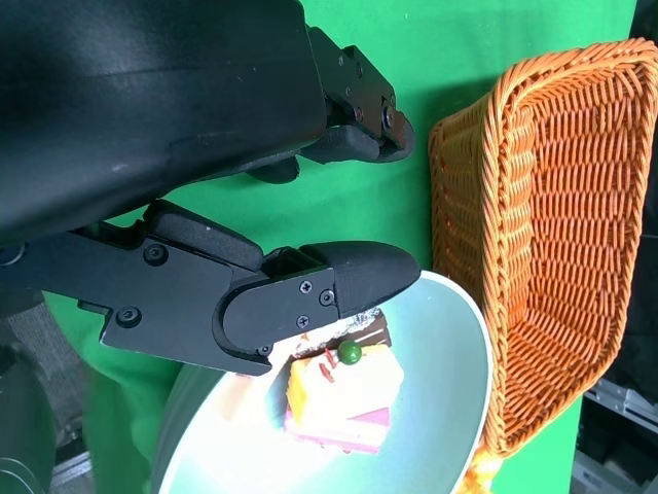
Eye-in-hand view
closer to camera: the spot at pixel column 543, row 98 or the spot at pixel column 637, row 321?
The spot at pixel column 543, row 98.

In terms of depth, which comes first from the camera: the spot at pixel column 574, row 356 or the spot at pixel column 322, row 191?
The spot at pixel column 322, row 191.

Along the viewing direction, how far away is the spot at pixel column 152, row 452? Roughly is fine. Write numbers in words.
Twenty-four centimetres.

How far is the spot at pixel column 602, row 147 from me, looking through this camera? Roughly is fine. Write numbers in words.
Thirty-three centimetres.

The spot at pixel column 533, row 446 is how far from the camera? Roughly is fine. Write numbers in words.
Fifty-three centimetres.

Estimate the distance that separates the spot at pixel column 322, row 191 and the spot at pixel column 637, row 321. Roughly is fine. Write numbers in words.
Eighty-four centimetres.

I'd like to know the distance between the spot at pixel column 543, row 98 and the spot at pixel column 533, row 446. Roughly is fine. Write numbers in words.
Forty-four centimetres.

